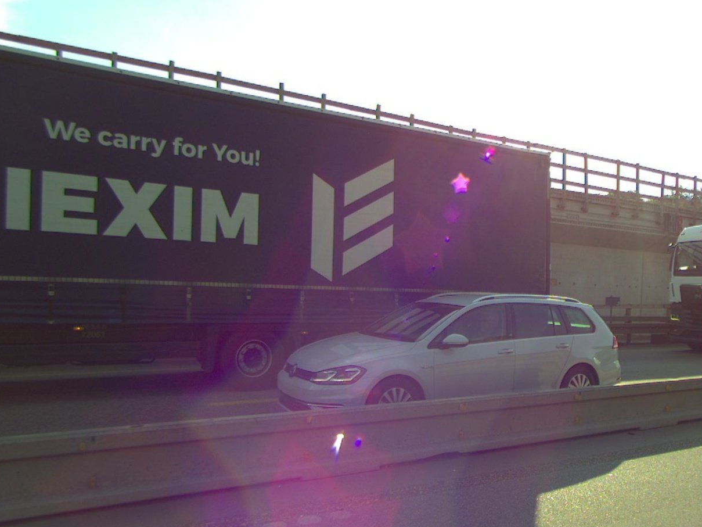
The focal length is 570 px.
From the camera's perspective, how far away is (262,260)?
27.4 ft

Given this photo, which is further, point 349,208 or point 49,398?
point 349,208

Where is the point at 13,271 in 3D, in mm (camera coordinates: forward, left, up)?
(7180, 3895, -101)

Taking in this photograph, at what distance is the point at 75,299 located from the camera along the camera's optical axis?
7399mm

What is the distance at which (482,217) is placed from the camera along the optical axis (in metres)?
9.93

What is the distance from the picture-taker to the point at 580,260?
21079mm

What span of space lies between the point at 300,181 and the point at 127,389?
12.0 ft

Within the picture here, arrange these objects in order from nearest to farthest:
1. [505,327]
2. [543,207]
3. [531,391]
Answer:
[531,391]
[505,327]
[543,207]

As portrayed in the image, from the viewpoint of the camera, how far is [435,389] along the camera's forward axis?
596cm

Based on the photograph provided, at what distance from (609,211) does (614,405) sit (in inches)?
635

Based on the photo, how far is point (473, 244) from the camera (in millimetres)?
9826

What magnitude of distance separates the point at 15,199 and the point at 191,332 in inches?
105

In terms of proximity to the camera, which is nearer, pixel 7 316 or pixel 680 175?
pixel 7 316

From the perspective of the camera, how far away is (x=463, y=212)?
32.0 ft

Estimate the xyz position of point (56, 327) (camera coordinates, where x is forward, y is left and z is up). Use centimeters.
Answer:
(754, 362, -78)

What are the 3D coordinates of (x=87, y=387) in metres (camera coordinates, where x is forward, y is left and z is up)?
(8.24, 3.58, -1.64)

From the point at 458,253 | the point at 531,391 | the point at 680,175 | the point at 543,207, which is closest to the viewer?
the point at 531,391

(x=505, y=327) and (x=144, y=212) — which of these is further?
(x=144, y=212)

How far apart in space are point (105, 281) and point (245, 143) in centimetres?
254

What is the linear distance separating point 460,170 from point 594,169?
12.4m

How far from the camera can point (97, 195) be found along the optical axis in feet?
24.8

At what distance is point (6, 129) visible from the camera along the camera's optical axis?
723 centimetres

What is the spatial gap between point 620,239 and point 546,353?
1715 cm
